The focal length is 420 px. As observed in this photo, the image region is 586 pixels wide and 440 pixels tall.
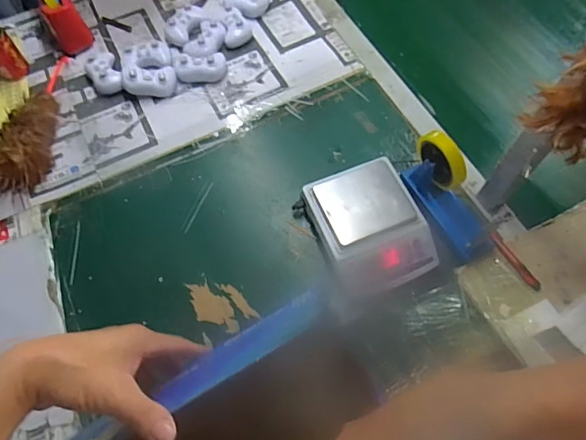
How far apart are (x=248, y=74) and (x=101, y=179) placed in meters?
0.404

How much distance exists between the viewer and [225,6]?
1.038 meters

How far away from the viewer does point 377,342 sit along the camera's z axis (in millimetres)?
706

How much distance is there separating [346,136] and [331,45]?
0.885ft

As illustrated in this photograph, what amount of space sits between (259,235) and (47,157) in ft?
1.541

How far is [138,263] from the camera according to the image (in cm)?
78.0

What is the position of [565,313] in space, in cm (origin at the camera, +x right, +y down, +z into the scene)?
(43.8, 15.0, 68.0)

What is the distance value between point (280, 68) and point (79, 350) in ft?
2.662

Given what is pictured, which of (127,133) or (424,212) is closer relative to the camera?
(424,212)

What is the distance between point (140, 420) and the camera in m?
0.336

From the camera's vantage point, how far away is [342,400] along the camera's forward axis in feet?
1.251

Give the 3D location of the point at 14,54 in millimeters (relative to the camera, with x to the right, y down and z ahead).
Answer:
(-636, -378, 962)

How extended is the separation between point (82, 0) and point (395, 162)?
94.6 centimetres

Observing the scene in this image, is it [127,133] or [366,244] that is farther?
[127,133]

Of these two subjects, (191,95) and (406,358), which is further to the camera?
(191,95)

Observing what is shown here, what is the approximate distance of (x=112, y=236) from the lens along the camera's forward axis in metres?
0.805

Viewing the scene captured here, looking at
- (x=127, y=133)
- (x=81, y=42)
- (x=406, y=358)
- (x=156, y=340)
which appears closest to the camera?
(x=156, y=340)

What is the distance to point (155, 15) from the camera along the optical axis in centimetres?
108.2

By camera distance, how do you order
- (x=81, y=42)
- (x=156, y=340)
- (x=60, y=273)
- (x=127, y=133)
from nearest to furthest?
(x=156, y=340)
(x=60, y=273)
(x=127, y=133)
(x=81, y=42)

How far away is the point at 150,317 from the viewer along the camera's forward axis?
2.398 ft

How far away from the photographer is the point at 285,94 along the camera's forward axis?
3.131 feet

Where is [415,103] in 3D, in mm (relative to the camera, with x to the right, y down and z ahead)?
(265, -252, 911)

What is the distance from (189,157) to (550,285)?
0.717m
